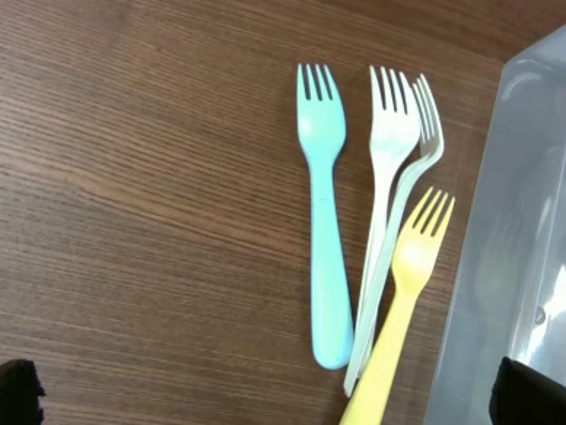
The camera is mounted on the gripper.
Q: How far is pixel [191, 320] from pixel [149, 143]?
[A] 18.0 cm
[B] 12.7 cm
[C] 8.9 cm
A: C
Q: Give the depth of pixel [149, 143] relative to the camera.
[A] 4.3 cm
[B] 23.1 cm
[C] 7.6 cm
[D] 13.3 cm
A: B
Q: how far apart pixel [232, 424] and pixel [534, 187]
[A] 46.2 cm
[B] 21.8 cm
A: B
